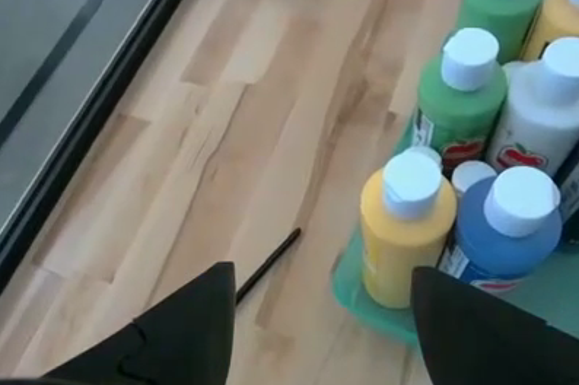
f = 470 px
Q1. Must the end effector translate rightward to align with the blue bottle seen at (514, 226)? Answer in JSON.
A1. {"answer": true}

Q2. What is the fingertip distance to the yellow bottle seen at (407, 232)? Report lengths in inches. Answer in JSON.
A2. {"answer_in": 5.6}

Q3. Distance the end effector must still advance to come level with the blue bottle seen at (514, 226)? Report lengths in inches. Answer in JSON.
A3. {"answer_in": 4.0}

